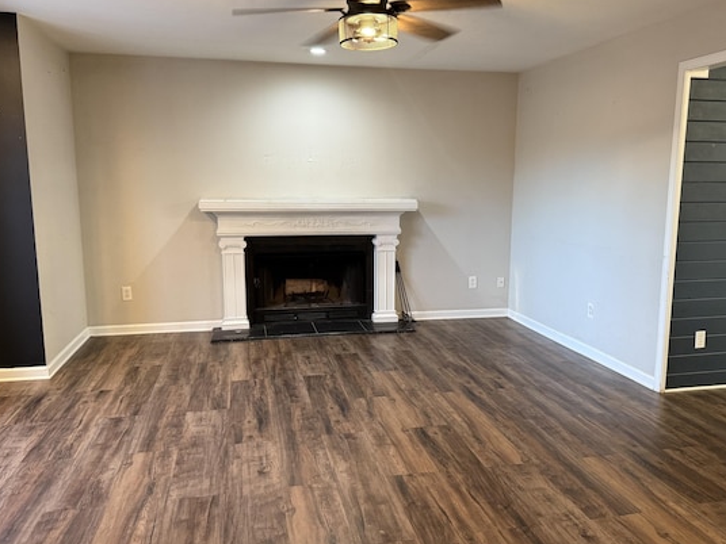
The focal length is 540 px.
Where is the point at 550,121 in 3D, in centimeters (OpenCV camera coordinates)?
(171, -137, 492)

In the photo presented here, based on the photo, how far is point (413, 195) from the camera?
5461 mm

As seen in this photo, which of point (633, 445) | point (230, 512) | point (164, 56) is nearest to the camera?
point (230, 512)

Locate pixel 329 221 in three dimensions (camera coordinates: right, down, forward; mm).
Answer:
(-311, -477, 5117)

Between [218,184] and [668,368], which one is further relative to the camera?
[218,184]

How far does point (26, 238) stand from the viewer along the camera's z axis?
3731mm

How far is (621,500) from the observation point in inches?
93.8

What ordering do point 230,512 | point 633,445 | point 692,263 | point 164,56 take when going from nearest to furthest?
point 230,512, point 633,445, point 692,263, point 164,56

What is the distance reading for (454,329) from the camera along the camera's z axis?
526 centimetres

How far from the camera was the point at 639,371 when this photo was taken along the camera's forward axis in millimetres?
3810

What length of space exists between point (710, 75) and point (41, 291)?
4.71 metres

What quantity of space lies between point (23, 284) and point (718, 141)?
476cm

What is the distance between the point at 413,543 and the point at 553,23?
3.32m

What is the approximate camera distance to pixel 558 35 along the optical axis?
395 cm

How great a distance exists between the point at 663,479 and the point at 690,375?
142 centimetres

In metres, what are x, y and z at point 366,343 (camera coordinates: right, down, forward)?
(0.03, 0.63, 4.79)

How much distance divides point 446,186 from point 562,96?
136 cm

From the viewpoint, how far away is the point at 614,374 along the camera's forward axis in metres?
4.00

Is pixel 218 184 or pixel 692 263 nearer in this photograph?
pixel 692 263

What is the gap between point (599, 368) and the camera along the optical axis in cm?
413

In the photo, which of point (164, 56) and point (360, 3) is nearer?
point (360, 3)

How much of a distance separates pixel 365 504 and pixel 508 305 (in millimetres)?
3793

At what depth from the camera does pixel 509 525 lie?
220 centimetres
